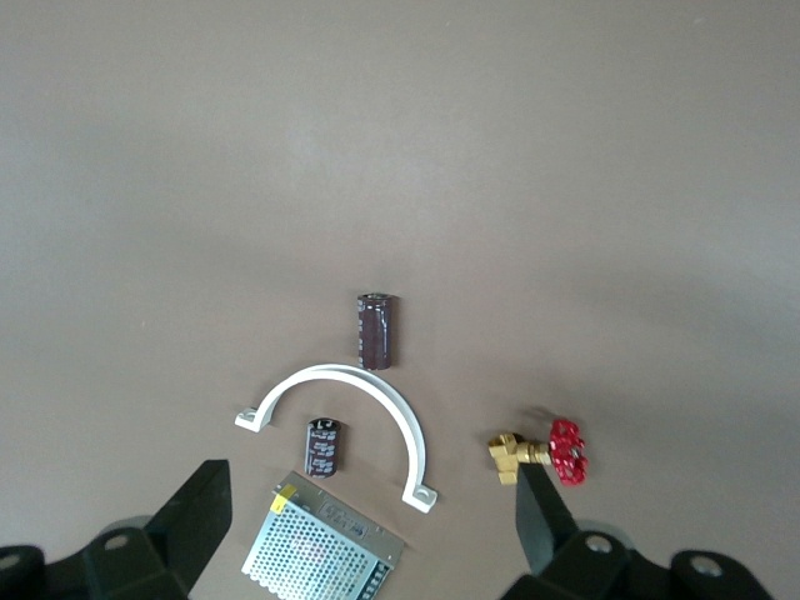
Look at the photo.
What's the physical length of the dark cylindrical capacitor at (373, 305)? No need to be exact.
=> 64 millimetres
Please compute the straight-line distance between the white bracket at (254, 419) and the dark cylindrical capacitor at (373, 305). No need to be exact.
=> 169 millimetres
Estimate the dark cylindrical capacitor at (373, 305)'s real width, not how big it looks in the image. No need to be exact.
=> 26 millimetres
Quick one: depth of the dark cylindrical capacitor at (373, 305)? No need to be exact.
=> 400 millimetres
